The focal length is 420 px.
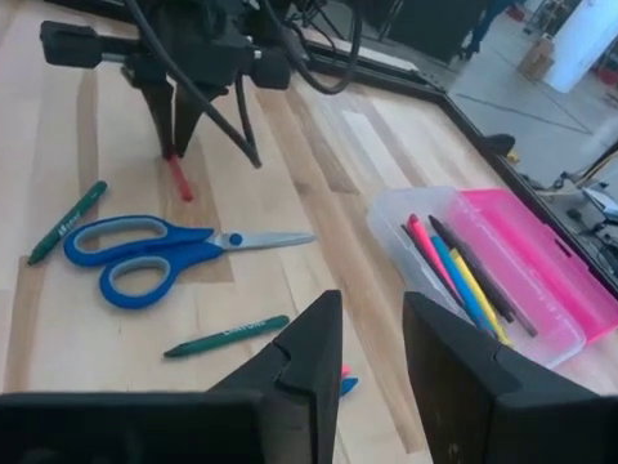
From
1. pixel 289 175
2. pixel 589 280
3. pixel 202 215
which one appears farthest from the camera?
pixel 589 280

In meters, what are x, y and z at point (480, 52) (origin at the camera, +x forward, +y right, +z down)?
(4.728, 1.997, -2.084)

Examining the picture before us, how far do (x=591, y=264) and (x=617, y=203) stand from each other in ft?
10.573

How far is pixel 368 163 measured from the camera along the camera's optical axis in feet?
1.735

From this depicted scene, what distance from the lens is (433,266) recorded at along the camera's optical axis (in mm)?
410

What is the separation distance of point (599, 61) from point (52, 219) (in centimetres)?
543.3

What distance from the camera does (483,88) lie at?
12.992 ft

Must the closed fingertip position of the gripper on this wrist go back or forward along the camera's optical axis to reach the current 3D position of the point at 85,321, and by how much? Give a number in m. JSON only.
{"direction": "forward", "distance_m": 0.148}

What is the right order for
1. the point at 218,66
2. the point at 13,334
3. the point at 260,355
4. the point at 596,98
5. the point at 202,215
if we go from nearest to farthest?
the point at 260,355 < the point at 13,334 < the point at 218,66 < the point at 202,215 < the point at 596,98

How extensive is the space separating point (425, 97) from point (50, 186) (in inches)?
25.83

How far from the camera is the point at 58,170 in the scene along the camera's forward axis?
32.9 centimetres

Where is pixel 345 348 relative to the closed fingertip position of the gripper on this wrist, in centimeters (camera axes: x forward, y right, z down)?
(20.6, 1.1, 6.9)

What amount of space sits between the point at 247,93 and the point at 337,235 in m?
0.242

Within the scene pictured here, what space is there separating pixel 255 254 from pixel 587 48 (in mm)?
5276

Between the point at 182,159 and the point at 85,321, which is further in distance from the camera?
the point at 182,159

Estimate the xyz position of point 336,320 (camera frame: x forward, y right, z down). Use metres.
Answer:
(0.087, 0.006, 0.018)

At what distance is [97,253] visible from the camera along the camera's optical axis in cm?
27.9

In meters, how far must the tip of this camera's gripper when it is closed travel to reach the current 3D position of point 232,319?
0.204

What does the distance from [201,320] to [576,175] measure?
366.8cm

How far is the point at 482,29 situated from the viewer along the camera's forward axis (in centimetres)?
430.8

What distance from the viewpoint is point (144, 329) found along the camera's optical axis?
10.50 inches

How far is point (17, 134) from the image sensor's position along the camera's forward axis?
1.111ft

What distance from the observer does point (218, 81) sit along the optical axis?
327 mm

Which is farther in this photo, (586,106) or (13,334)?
(586,106)

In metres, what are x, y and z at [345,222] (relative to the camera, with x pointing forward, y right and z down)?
(0.423, 0.038, -0.010)

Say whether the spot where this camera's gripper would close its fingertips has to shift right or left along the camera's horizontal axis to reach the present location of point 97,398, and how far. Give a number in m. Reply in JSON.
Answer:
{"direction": "left", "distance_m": 0.035}

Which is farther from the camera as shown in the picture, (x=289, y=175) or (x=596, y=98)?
(x=596, y=98)
